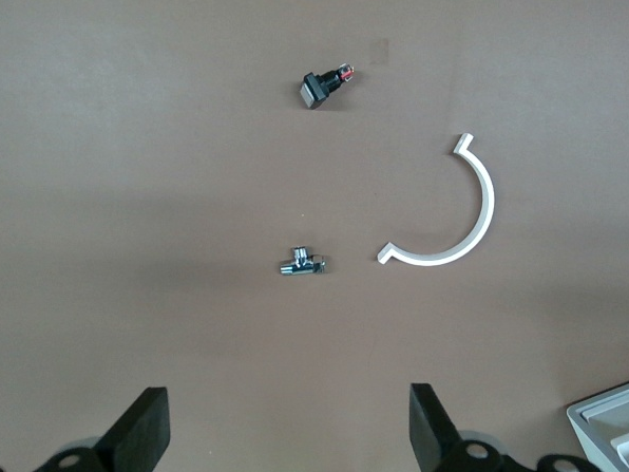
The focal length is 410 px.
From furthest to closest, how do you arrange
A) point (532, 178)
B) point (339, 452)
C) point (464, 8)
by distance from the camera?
point (339, 452) > point (532, 178) > point (464, 8)

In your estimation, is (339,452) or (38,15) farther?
(339,452)

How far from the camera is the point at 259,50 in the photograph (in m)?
0.50

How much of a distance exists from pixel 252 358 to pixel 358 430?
0.645 feet

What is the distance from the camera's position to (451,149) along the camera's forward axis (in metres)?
0.52

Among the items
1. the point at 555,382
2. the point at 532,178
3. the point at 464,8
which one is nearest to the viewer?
the point at 464,8

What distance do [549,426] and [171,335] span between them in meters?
0.58

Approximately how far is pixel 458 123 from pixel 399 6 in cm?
15.5

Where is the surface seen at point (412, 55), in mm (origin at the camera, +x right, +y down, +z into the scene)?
(118, -219, 495)

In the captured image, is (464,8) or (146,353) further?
(146,353)

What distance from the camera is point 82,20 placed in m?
0.51

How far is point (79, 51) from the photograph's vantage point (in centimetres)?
51.5

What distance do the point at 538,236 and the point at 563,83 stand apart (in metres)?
0.19

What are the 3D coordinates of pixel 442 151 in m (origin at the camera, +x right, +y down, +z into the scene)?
(0.163, -0.107, 0.519)

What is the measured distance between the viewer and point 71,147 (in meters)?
0.54

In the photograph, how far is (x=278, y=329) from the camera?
1.928 ft

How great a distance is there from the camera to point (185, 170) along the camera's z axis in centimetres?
54.3

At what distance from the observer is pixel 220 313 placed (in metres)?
0.59

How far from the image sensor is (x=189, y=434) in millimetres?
637

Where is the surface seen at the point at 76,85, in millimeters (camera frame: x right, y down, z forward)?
(-306, -194, 525)

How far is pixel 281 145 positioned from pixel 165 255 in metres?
0.22

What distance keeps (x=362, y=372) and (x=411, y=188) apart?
27.4cm

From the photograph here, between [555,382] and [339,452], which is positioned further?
[339,452]
